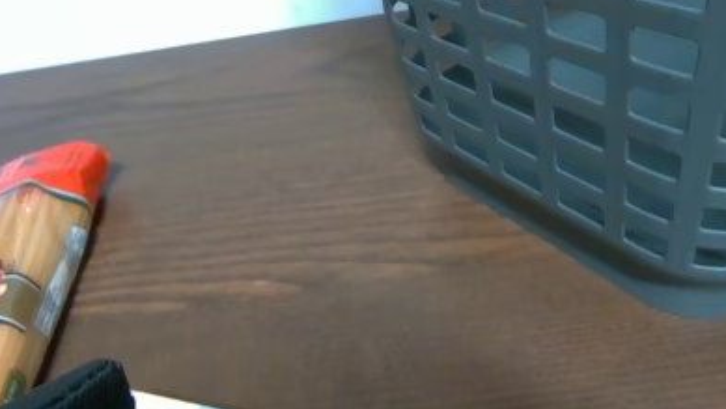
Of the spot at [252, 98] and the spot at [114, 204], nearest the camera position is the spot at [114, 204].
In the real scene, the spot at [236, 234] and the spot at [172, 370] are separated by 9 cm, point to point.
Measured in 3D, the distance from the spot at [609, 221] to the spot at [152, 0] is 49 cm.
